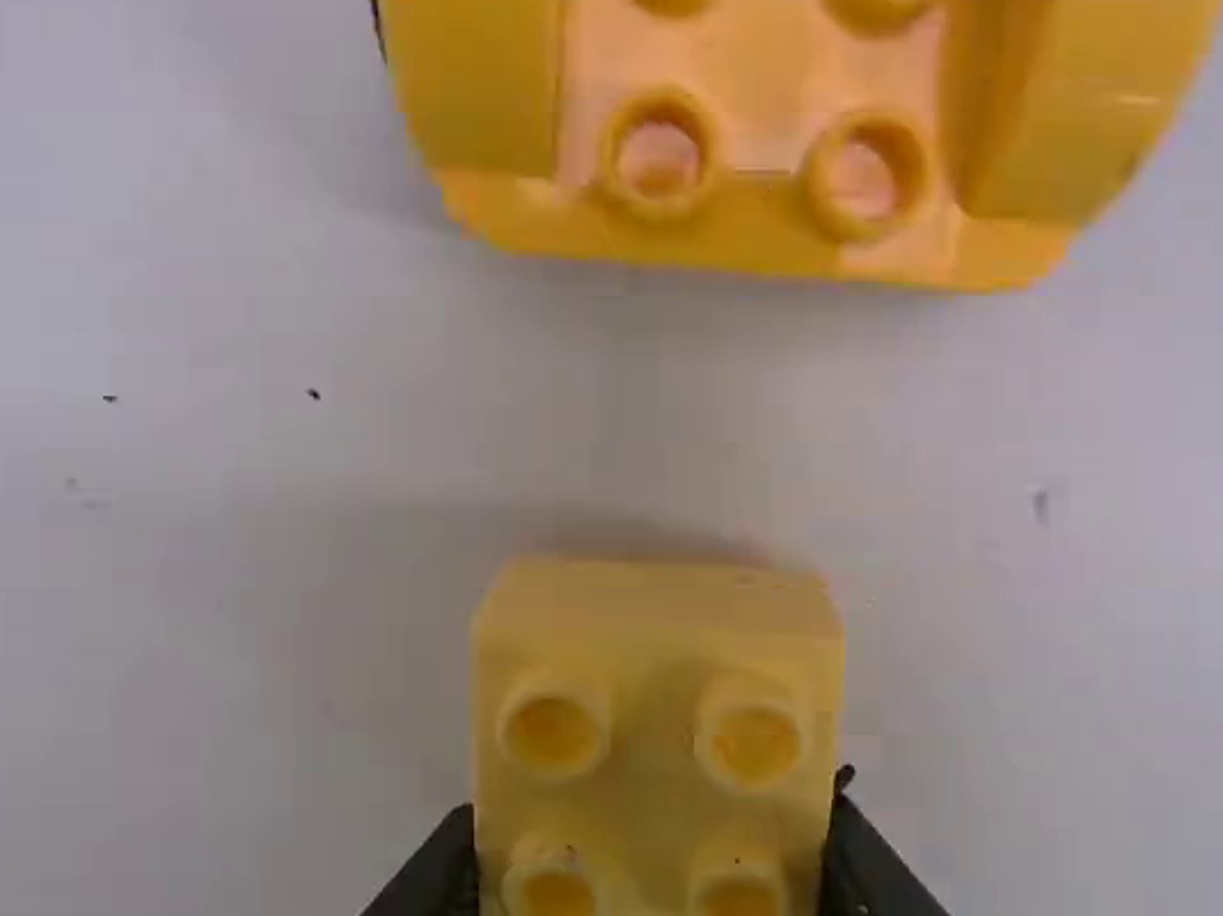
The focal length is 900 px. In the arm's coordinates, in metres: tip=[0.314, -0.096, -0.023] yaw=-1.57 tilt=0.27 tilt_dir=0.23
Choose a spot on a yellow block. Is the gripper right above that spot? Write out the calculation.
Yellow block: pixel (653, 770)
Where the gripper would land: (649, 848)
Gap right in the picture ≈ 0.001 m
Gap up in the picture ≈ 0.015 m
Picture right, in the arm's axes = (cos(yaw), sin(yaw)) = (cos(-1.57), sin(-1.57)) = (0.001, -1.000)
Picture up, in the arm's axes = (-sin(yaw), cos(yaw)) = (1.000, 0.001)
Move = gap right · picture right + gap up · picture up = 0.001 · (0.001, -1.000) + 0.015 · (1.000, 0.001) = (0.015, -0.001) m
New position = tip + move = (0.314, -0.096) + (0.015, -0.001) = (0.329, -0.097) m
Length of the move = √(0.015² + (-0.001)²) = 0.015 m
Lined up (within 0.02 m)? 0.015 < 0.02, so yes
